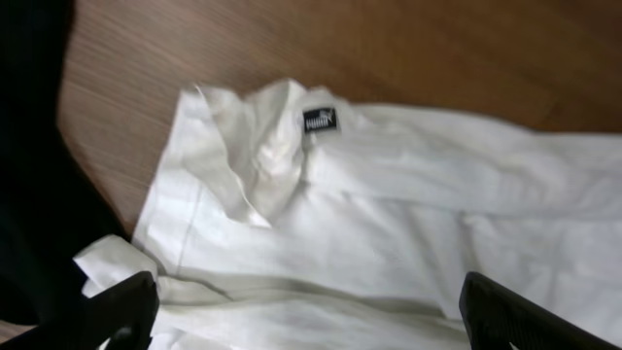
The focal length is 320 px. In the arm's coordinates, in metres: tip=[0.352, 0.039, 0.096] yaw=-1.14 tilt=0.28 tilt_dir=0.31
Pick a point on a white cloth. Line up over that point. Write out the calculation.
White cloth: pixel (314, 234)
Where the gripper would land: (304, 195)
Error right in the image ≈ 0.007 m
Error up in the image ≈ -0.028 m
Image right, in the arm's axes = (cos(yaw), sin(yaw)) = (cos(-1.14), sin(-1.14)) = (0.418, -0.909)
Image up, in the arm's axes = (-sin(yaw), cos(yaw)) = (0.909, 0.418)
Move = error right × image right + error up × image up = 0.007 × (0.418, -0.909) + (-0.028) × (0.909, 0.418) = (-0.023, -0.018) m
Goal = tip + move = (0.352, 0.039) + (-0.023, -0.018) = (0.329, 0.021) m
Length of the move = √((-0.023)² + (-0.018)²) = 0.029 m
Lined up before the move (within 0.02 m)? 0.029 ≥ 0.02, so no
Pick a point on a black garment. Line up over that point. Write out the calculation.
Black garment: pixel (56, 217)
Where the gripper would land: (304, 195)
Error right in the image ≈ -0.144 m
Error up in the image ≈ -0.007 m
Image right, in the arm's axes = (cos(yaw), sin(yaw)) = (cos(-1.14), sin(-1.14)) = (0.418, -0.909)
Image up, in the arm's axes = (-sin(yaw), cos(yaw)) = (0.909, 0.418)
Move = error right × image right + error up × image up = -0.144 × (0.418, -0.909) + (-0.007) × (0.909, 0.418) = (-0.067, 0.128) m
Goal = tip + move = (0.352, 0.039) + (-0.067, 0.128) = (0.285, 0.167) m
Length of the move = √((-0.067)² + 0.128²) = 0.144 m
Lined up before the move (within 0.02 m)? 0.144 ≥ 0.02, so no
